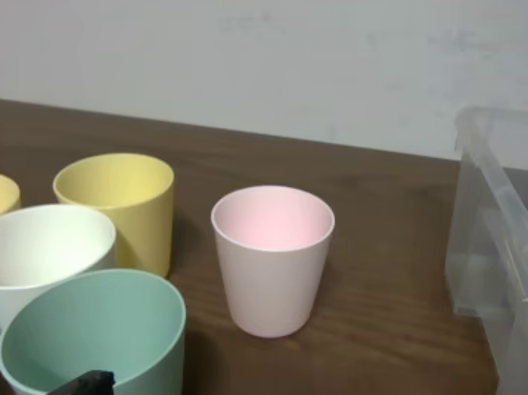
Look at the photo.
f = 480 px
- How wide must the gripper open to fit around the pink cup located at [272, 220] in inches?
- 2.6 in
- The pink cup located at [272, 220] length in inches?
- 4.0 in
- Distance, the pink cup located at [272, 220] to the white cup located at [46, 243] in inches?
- 5.6 in
